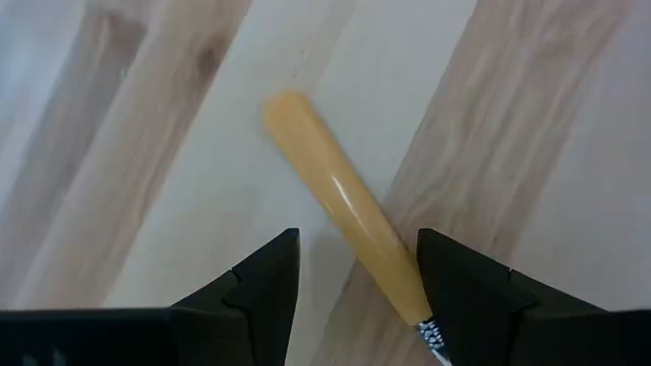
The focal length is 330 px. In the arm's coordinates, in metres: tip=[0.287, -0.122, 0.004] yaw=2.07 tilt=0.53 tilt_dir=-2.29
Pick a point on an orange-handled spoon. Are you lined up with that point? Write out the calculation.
Orange-handled spoon: pixel (346, 220)
Where the gripper would land: (361, 243)
Gap right in the picture ≈ -0.005 m
Gap up in the picture ≈ 0.008 m
Picture right, in the arm's axes = (cos(yaw), sin(yaw)) = (cos(2.07), sin(2.07)) = (-0.479, 0.878)
Picture up, in the arm's axes = (-sin(yaw), cos(yaw)) = (-0.878, -0.479)
Move = gap right × picture right + gap up × picture up = -0.005 × (-0.479, 0.878) + 0.008 × (-0.878, -0.479) = (-0.005, -0.008) m
Goal = tip + move = (0.287, -0.122) + (-0.005, -0.008) = (0.282, -0.130) m
Distance to move = √((-0.005)² + (-0.008)²) = 0.009 m
Lined up (within 0.02 m)? 0.009 < 0.02, so yes
